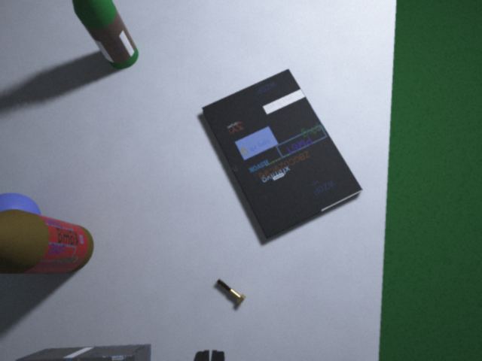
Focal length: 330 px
How much left-right adjustment before the fingers are lined up with the bottle at x=107, y=31? Use a full sentence.
Measured left/right from the fingertips, the bottle at x=107, y=31 sits 0.154 metres left.
Which is closer to the end-of-arm tool, the book at x=280, y=153 or the bottle at x=41, y=244? Use a full sentence.
The hand is nearer to either the book at x=280, y=153 or the bottle at x=41, y=244, and that one is the bottle.
Side offset from my fingertips to the spot at x=167, y=254? Use a full sentence.
The lateral offset of the spot at x=167, y=254 from the gripper fingertips is 0.080 metres left.
What's nearer the fingertips, the spot at x=18, y=257 or the spot at x=309, y=266? Use a full sentence.
Checking the spot at x=18, y=257 against the spot at x=309, y=266, the one nearer my gripper is the spot at x=18, y=257.
How long is a straight line from the fingertips to the bolt at x=232, y=292? Use a full sentence.
The straight-line distance between the gripper tips and the bolt at x=232, y=292 is 0.280 metres.
